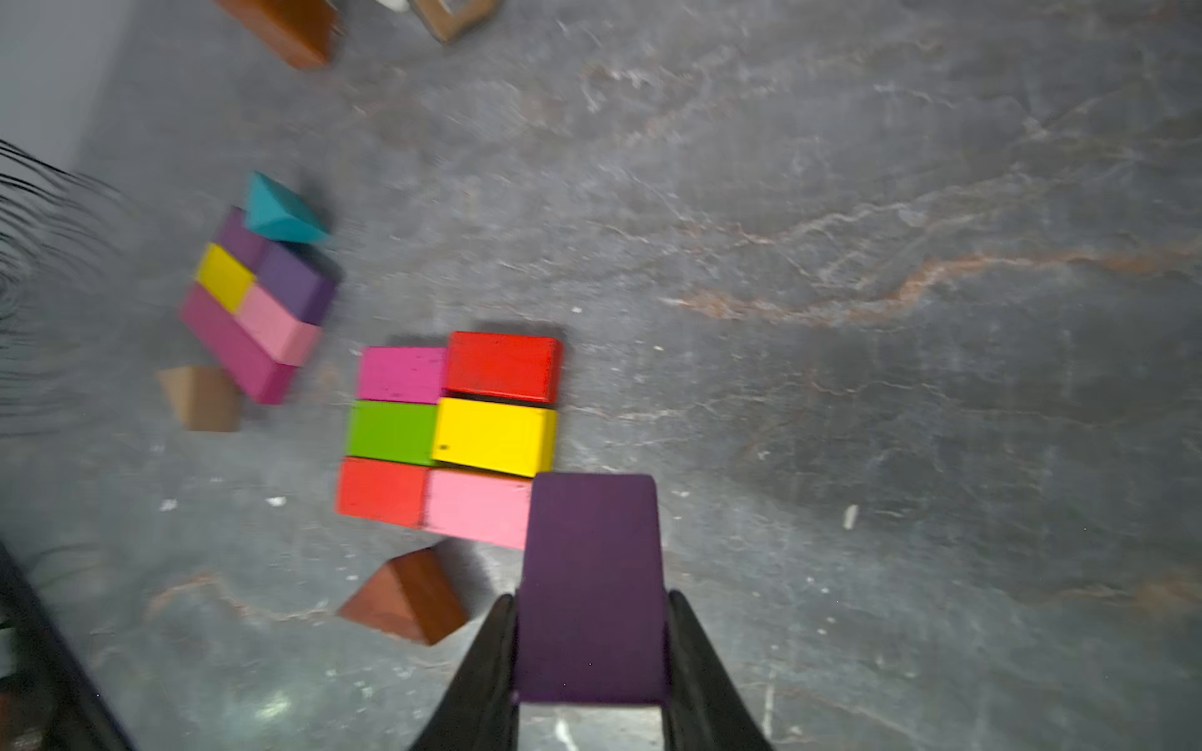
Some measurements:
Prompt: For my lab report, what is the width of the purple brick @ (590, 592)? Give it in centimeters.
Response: Around 2.9 cm, I'd say.

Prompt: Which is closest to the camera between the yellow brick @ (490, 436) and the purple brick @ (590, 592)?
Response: It's the purple brick.

